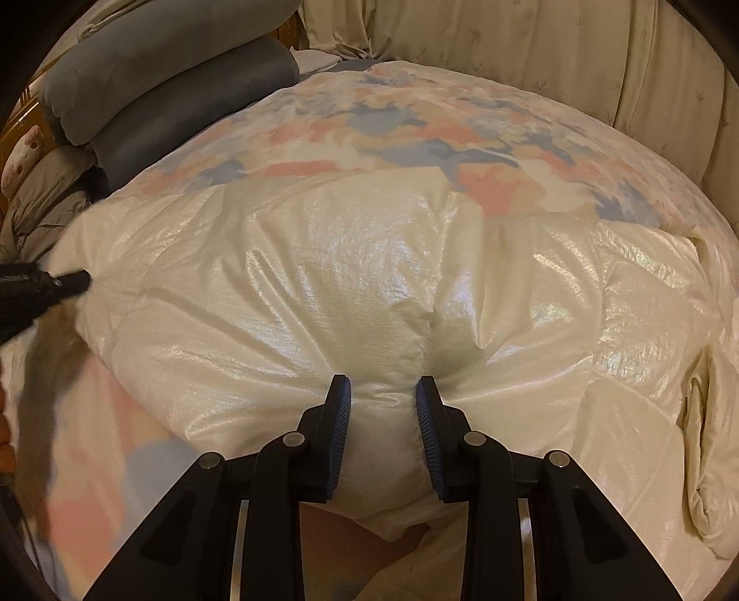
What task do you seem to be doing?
Handling or folding a shiny garment
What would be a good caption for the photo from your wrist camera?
A black gripper reaches toward a shiny, cream-coloured piece of fabric lying on a bed.
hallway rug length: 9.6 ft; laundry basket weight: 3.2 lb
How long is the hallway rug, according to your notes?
The hallway rug is 9.6 ft long.
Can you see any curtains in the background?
Yes, there are pale curtains behind the bed.
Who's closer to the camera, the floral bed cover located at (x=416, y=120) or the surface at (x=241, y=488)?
In the depth comparison of the floral bed cover located at (x=416, y=120) and the surface at (x=241, y=488), the closer one is the surface at (x=241, y=488).
